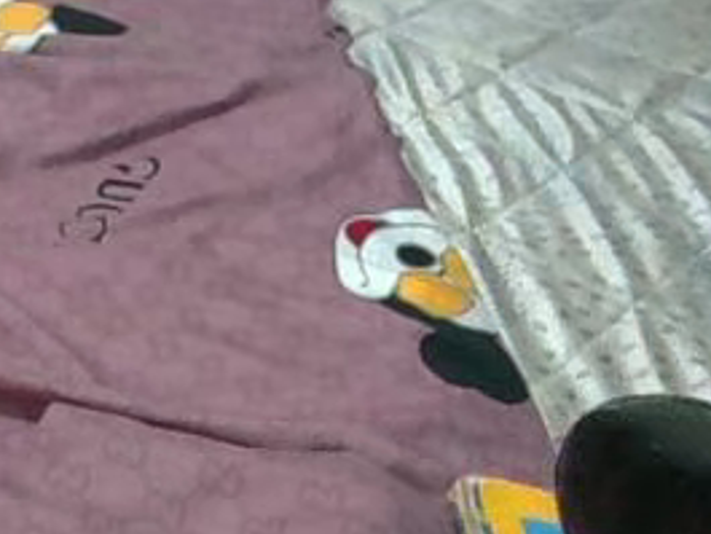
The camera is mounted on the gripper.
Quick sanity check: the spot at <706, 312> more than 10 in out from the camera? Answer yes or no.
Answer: Yes.
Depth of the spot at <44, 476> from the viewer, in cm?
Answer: 35.7 cm.
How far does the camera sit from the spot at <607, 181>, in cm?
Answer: 68.9 cm.
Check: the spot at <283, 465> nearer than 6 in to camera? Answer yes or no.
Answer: No.
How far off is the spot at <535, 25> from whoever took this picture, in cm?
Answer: 86.4 cm.
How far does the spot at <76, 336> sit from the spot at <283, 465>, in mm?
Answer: 127 mm.
